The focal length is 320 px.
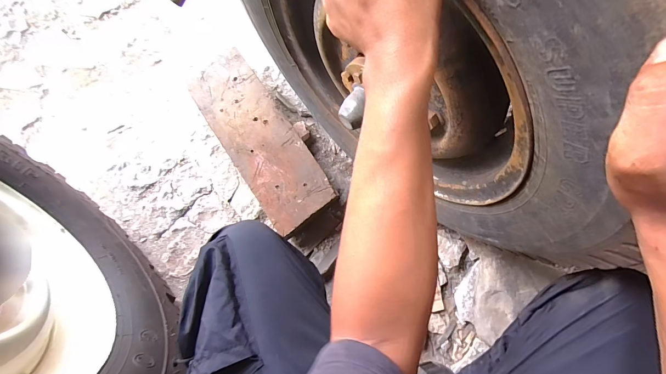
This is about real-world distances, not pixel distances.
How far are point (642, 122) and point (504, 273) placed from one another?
55.8 centimetres

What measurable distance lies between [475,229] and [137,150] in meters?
0.786

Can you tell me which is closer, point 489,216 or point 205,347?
point 205,347

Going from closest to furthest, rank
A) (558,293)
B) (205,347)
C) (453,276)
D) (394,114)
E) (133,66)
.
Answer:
(394,114)
(205,347)
(558,293)
(453,276)
(133,66)

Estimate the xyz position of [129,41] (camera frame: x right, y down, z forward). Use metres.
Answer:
(-0.583, -0.416, 0.908)

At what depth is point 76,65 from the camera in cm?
88.0

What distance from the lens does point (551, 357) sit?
0.413 meters

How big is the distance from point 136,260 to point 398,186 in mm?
619

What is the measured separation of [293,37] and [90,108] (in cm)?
63.1

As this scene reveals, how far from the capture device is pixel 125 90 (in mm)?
866

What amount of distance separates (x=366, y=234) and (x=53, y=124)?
950mm

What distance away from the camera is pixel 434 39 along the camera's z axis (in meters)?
0.213

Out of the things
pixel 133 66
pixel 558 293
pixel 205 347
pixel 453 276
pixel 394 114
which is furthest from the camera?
pixel 133 66

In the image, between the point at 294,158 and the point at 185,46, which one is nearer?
the point at 294,158

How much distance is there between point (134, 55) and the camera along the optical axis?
35.21 inches

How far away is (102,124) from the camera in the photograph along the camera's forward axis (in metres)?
0.829

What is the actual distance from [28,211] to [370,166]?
0.620m

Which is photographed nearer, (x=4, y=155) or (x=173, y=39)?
(x=4, y=155)

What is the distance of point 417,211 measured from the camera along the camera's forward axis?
0.236 m

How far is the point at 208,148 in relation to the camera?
2.638 ft

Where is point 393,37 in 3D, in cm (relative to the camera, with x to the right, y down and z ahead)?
(4.1, -10.2, 21.6)

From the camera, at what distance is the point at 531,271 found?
63.6cm

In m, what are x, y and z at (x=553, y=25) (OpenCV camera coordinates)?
(0.134, -0.098, 0.193)
